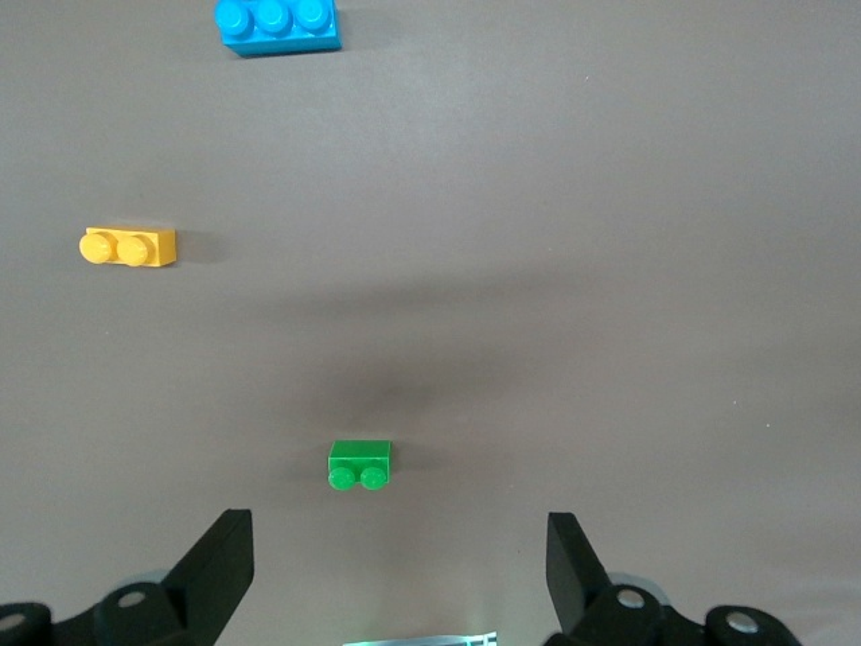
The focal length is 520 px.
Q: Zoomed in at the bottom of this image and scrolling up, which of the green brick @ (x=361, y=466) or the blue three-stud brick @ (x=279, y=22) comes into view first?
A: The green brick
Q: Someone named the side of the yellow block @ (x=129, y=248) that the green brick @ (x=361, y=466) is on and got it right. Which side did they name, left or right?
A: Right
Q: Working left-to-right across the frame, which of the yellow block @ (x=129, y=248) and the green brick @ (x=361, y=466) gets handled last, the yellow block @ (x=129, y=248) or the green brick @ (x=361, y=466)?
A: The green brick
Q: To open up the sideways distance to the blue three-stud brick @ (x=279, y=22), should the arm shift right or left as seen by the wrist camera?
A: Right
